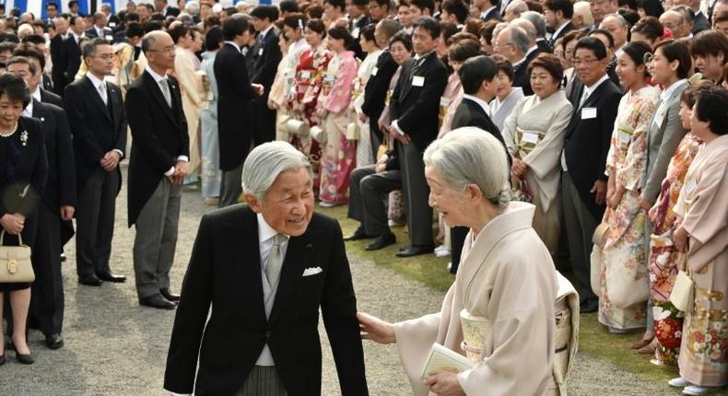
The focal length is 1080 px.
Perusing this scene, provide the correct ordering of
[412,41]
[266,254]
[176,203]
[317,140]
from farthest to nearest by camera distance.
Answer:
[317,140]
[412,41]
[176,203]
[266,254]

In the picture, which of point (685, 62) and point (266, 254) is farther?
point (685, 62)

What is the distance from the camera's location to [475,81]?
25.8ft

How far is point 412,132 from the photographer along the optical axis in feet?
30.6

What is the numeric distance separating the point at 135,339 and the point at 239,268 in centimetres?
375

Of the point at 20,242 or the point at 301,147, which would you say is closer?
the point at 20,242

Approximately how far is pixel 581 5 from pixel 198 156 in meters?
5.19

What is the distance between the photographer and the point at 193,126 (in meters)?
13.3

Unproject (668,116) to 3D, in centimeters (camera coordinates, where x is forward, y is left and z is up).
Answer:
(664, -186, 50)

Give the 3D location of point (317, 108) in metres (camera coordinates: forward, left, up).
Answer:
(11.63, 0.50, 0.96)

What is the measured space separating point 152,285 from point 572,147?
3228mm

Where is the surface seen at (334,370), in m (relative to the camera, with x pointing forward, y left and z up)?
(6.50, 0.17, -1.04)

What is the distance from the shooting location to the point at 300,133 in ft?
39.6

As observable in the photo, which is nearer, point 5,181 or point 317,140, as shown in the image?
point 5,181

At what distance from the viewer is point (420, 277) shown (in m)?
8.77

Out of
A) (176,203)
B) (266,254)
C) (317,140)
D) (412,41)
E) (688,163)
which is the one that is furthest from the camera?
(317,140)

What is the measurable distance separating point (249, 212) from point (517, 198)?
4830 millimetres

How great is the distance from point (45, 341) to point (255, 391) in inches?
148

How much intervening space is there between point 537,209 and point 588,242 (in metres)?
0.55

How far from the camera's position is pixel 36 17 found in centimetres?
2150

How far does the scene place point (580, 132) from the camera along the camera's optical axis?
25.3 feet

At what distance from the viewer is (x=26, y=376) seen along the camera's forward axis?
21.2 feet

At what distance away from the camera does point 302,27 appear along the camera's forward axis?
12.8 metres
